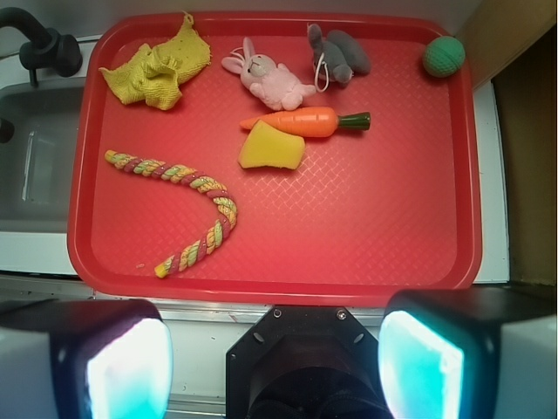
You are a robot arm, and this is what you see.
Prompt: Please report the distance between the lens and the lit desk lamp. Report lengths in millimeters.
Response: lit desk lamp not found

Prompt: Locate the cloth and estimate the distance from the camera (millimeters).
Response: <159, 66>, 265 millimetres

